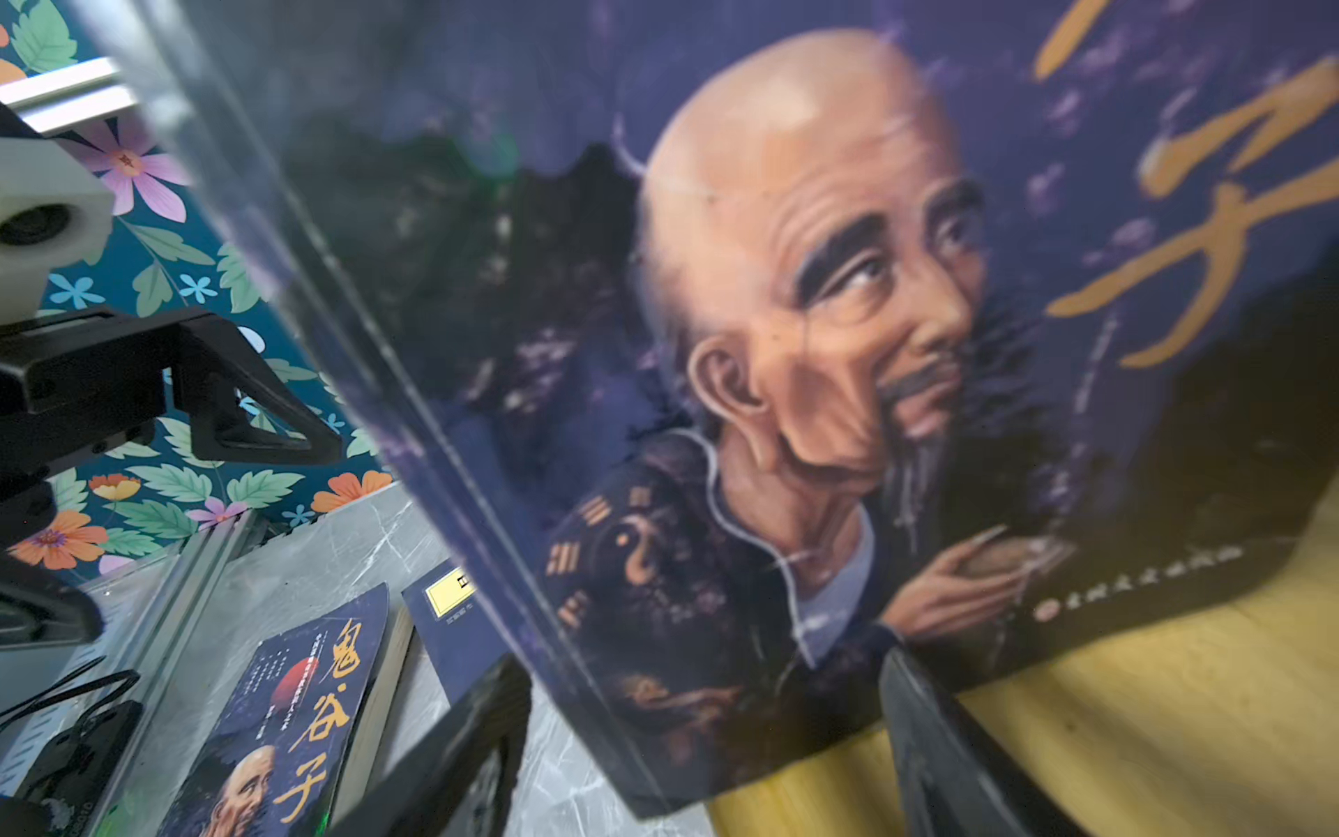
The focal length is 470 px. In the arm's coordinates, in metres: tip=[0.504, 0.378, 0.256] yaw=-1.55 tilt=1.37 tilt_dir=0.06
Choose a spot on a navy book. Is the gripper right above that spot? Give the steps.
Navy book: at (286, 736)
Going straight down, the gripper lands at: (693, 673)
Offset right in the image ≈ -0.354 m
Offset up in the image ≈ 0.090 m, ignoring height (the point only appears below the landing spot because of the viewpoint)
Image right, in the arm's axes = (cos(yaw), sin(yaw)) = (cos(-1.55), sin(-1.55)) = (0.021, -1.000)
Image up, in the arm's axes = (-sin(yaw), cos(yaw)) = (1.000, 0.021)
Move = offset right * image right + offset up * image up = -0.354 * (0.021, -1.000) + 0.090 * (1.000, 0.021) = (0.083, 0.356) m
New position = tip + move = (0.504, 0.378) + (0.083, 0.356) = (0.587, 0.734) m
Distance to move = sqrt(0.083^2 + 0.356^2) = 0.366 m
Lined up (within 0.02 m)? 0.366 >= 0.02, so no
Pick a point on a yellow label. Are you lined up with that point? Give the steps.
Yellow label: at (448, 591)
Going straight down, the gripper lands at: (693, 673)
Offset right in the image ≈ -0.258 m
Offset up in the image ≈ 0.181 m
Image right, in the arm's axes = (cos(yaw), sin(yaw)) = (cos(-1.55), sin(-1.55)) = (0.021, -1.000)
Image up, in the arm's axes = (-sin(yaw), cos(yaw)) = (1.000, 0.021)
Move = offset right * image right + offset up * image up = -0.258 * (0.021, -1.000) + 0.181 * (1.000, 0.021) = (0.176, 0.262) m
New position = tip + move = (0.504, 0.378) + (0.176, 0.262) = (0.680, 0.640) m
Distance to move = sqrt(0.176^2 + 0.262^2) = 0.316 m
Lined up (within 0.02 m)? 0.316 >= 0.02, so no
